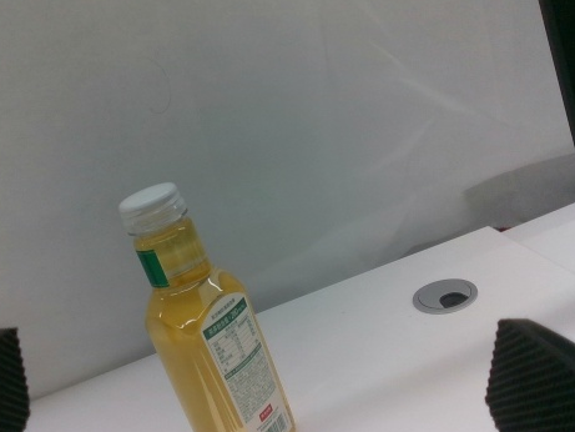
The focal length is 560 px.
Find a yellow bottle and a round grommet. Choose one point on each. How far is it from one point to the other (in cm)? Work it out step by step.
Yellow bottle: pixel (210, 345), depth ~ 34.7 cm
Round grommet: pixel (450, 296), depth ~ 50.3 cm
Offset in the image plane ~ 20.8 cm
Depth offset = 50.3 - 34.7 = 15.6 cm
Straight-line distance = sqrt(offset in the image plane**2 + depth offset**2) = sqrt(20.8**2 + 15.6**2) = 26.0 cm
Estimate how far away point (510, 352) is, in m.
0.11
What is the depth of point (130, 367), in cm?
59.1
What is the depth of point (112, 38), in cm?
52.4
